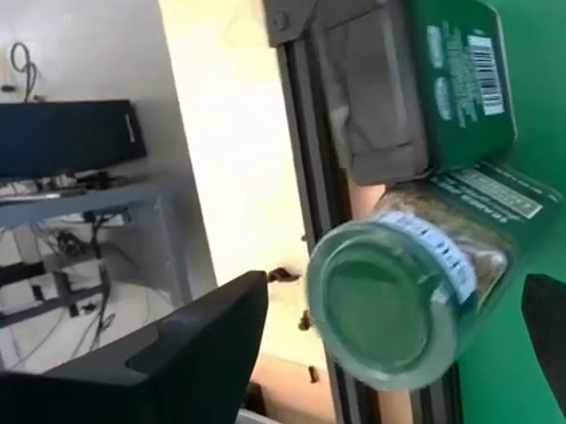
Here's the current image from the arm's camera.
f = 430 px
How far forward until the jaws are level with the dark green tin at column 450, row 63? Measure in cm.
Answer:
Approx. 4.7 centimeters
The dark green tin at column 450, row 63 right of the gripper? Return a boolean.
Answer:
True
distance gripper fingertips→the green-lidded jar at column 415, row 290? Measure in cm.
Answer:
Approx. 1.3 centimeters
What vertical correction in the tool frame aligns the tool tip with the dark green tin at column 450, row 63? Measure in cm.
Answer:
5.6 centimeters up
